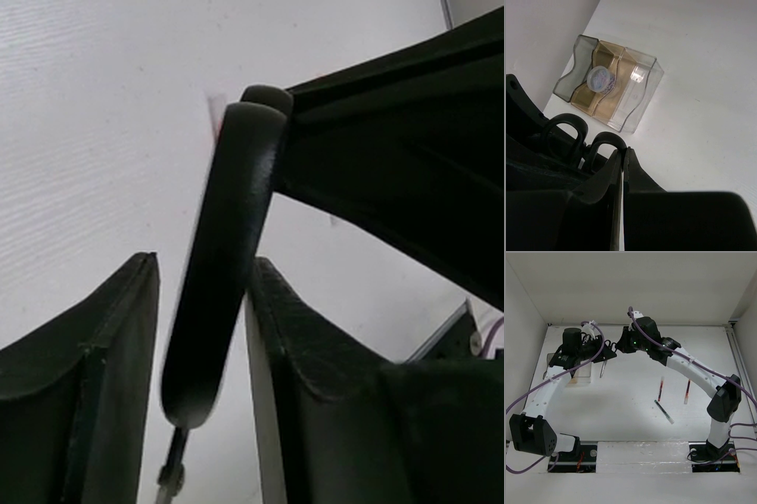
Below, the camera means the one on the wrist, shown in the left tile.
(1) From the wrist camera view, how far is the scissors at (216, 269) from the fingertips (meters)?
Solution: 0.04
